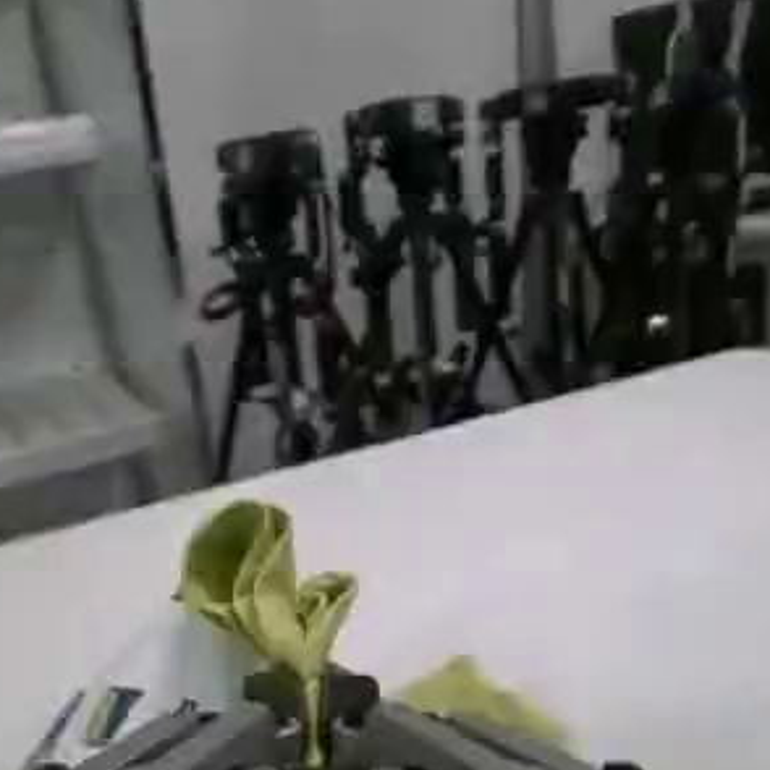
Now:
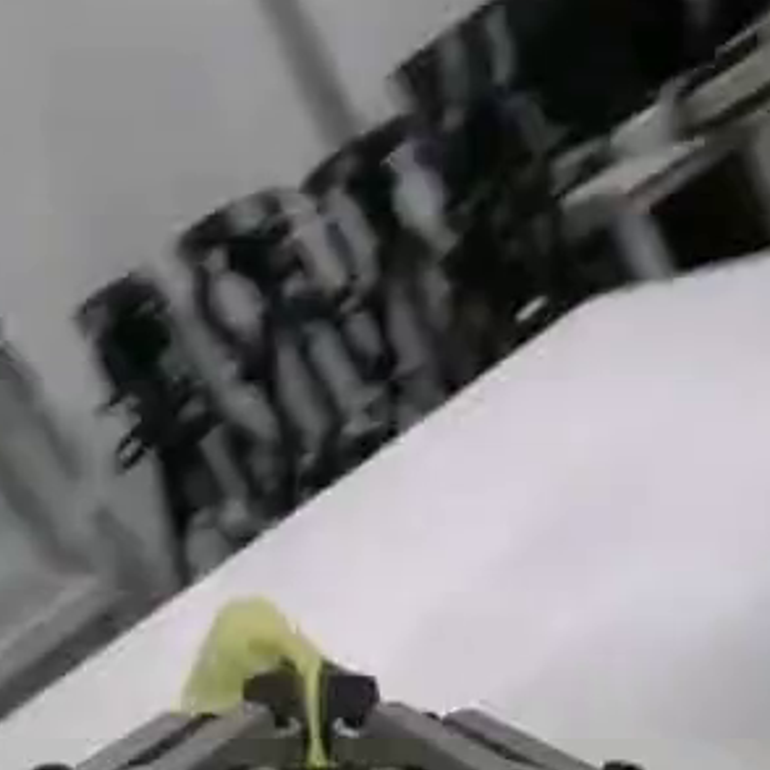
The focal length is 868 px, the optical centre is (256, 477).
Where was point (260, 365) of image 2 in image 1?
[380, 270]
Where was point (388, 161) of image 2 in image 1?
[584, 114]
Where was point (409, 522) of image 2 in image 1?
[521, 495]
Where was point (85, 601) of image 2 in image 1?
[144, 432]
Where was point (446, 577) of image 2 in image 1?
[556, 565]
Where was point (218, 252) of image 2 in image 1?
[379, 142]
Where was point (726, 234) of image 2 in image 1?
out of view
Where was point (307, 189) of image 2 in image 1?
[486, 112]
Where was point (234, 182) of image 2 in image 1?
[414, 72]
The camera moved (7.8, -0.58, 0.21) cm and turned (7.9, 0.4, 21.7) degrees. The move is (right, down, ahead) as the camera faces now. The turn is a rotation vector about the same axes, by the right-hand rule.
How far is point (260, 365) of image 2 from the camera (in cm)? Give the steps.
Same point in image 1: (380, 270)
Lens distortion: small
With the camera's turn undone = (380, 270) rotated by (-7.9, -0.4, -21.7) degrees = (310, 362)
Disparity in x = 310 - 260 = 50 px
Pixels from centre = 310 - 256 = 54 px
Depth = (focal length * move right - pixels from centre * move ahead) / disparity = (868 * 7.8 - 54 * 0.21) / 50 = (6770.4 - 11.34) / 50 = 6759.06 / 50 = 135.2 cm
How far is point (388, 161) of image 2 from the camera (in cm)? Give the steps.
Same point in image 1: (584, 114)
Lens distortion: small
With the camera's turn undone = (584, 114) rotated by (-7.9, -0.4, -21.7) degrees = (433, 159)
Disparity in x = 433 - 388 = 45 px
Pixels from centre = 433 - 256 = 177 px
Depth = (focal length * move right - pixels from centre * move ahead) / disparity = (868 * 7.8 - 177 * 0.21) / 45 = (6770.4 - 37.17) / 45 = 6733.23 / 45 = 149.6 cm
